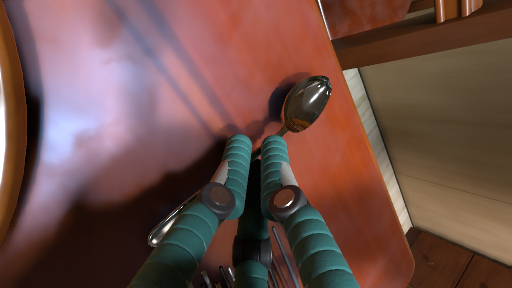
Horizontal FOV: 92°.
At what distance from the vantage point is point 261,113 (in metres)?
0.16

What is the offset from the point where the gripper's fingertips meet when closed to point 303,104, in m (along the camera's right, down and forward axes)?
(0.031, -0.036, 0.031)

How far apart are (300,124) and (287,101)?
1.8 cm

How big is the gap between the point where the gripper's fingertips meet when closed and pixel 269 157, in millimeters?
17

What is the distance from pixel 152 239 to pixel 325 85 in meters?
0.14

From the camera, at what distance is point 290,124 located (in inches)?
6.02

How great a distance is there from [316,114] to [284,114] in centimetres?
2.5

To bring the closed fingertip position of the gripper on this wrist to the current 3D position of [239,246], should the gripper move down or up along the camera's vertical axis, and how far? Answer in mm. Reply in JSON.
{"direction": "down", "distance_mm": 32}

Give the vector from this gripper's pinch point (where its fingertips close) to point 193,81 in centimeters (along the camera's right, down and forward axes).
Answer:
(-3.4, -4.5, 0.5)

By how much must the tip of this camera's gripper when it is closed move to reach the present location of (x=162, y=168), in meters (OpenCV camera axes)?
(-0.051, 0.003, 0.004)

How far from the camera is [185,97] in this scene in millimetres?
134

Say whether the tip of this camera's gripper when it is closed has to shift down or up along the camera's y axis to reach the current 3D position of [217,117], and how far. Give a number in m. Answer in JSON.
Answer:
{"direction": "up", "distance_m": 0.026}

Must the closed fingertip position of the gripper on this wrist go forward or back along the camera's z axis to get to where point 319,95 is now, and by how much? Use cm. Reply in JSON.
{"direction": "forward", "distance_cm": 3.3}

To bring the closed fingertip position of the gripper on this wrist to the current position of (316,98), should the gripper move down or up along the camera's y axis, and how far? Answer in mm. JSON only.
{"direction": "up", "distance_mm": 40}

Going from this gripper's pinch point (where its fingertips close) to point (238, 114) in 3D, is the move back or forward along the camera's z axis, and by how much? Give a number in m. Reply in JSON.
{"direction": "forward", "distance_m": 0.022}

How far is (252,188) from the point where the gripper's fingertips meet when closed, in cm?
1.4

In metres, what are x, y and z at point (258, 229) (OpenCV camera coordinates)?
(0.001, 0.036, 0.103)

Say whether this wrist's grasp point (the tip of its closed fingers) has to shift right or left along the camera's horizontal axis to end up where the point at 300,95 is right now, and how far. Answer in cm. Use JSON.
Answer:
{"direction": "right", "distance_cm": 2.9}

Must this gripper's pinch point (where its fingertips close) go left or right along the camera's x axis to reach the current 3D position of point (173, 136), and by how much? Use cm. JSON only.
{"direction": "left", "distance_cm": 4.5}

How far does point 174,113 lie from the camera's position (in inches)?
5.20
